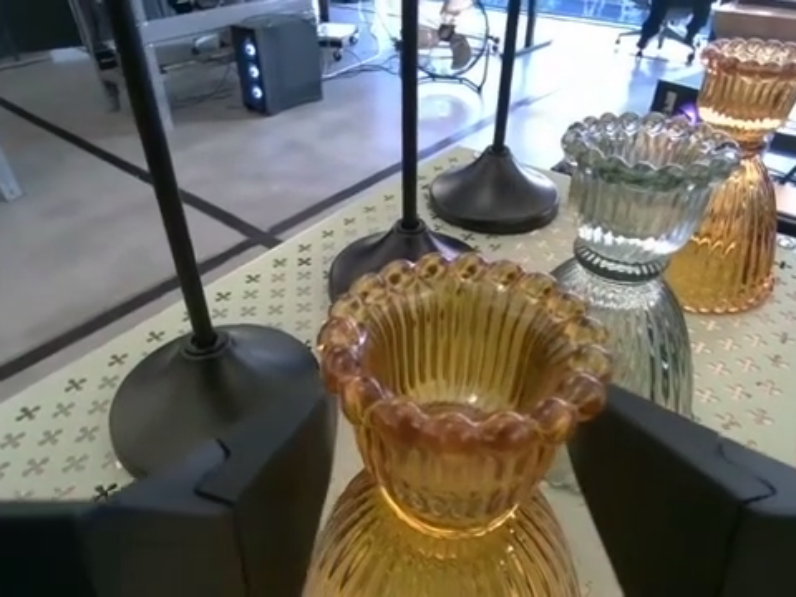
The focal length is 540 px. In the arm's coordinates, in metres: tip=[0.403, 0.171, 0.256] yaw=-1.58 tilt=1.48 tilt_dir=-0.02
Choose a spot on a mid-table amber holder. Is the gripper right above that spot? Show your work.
Mid-table amber holder: at (758, 72)
Spot straight below the gripper: (452, 397)
Offset right in the picture ≈ 0.114 m
Offset up in the picture ≈ 0.115 m
Picture right, in the arm's axes = (cos(yaw), sin(yaw)) = (cos(-1.58), sin(-1.58)) = (-0.009, -1.000)
Picture up, in the arm's axes = (-sin(yaw), cos(yaw)) = (1.000, -0.009)
Move = offset right · picture right + offset up · picture up = 0.114 · (-0.009, -1.000) + 0.115 · (1.000, -0.009) = (0.114, -0.115) m
Goal = tip + move = (0.403, 0.171) + (0.114, -0.115) = (0.517, 0.056) m
Distance to move = √(0.114² + (-0.115)²) = 0.162 m
Lined up (within 0.02 m)? 0.162 ≥ 0.02, so no
